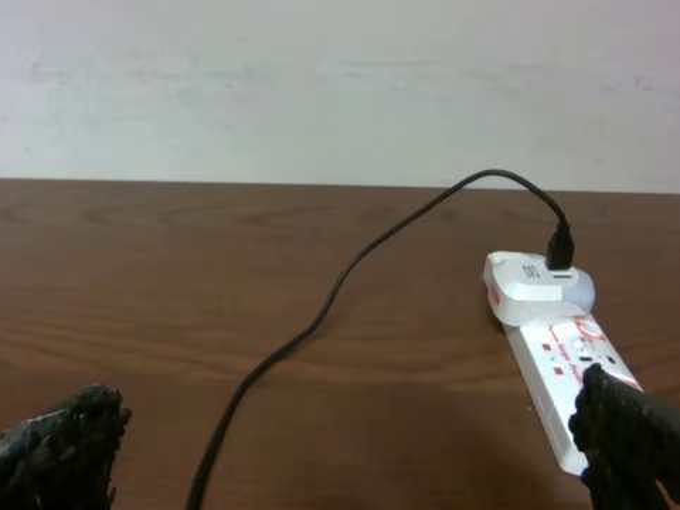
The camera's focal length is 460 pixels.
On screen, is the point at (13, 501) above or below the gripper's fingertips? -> below
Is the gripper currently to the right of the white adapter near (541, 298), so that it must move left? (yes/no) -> no
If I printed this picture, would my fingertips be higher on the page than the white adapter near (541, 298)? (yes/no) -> no
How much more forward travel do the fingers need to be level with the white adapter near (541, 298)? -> 20.7 centimetres
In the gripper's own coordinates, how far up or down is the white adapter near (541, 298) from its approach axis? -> down: 9.0 centimetres
